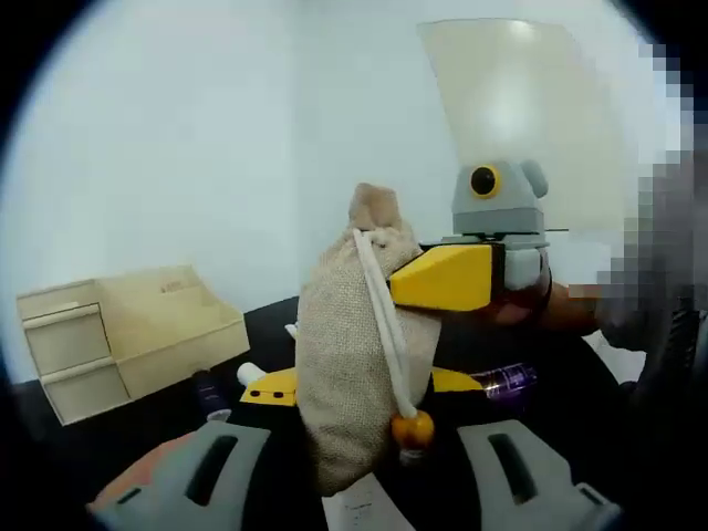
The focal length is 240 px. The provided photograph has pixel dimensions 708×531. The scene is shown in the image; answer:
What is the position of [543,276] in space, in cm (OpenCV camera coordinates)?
(14.5, 0.8, 14.1)

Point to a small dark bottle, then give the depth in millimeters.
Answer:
[208,389], 164 millimeters

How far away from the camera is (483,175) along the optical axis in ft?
0.49

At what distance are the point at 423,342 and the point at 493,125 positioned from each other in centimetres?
64.4

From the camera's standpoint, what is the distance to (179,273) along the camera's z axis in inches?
14.78

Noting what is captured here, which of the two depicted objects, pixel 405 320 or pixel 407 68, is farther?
pixel 407 68

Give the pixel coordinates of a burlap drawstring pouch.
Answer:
(354,355)

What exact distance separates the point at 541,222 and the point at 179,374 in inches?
16.15

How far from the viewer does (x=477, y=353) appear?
25.1 centimetres

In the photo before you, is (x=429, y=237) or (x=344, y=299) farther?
(x=429, y=237)

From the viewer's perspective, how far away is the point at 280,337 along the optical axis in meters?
0.38

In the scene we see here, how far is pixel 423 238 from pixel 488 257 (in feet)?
1.72

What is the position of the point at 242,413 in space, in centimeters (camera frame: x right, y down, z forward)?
(-4.2, 5.3, 6.5)

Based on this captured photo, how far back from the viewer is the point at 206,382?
17.7 centimetres

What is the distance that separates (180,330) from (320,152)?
628 mm

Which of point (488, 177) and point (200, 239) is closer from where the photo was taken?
point (488, 177)

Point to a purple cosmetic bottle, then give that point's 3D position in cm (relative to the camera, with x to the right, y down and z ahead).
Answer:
[507,379], at (11.9, 9.1, 14.3)

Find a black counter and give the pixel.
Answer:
(133, 426)

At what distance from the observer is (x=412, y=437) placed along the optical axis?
6.1 cm

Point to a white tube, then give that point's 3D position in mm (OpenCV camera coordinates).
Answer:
(250,373), at (-114, 114, 211)

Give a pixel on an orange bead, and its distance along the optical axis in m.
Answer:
(412, 429), 0.062 m

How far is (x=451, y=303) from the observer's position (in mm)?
80

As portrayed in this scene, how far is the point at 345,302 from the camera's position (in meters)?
0.08
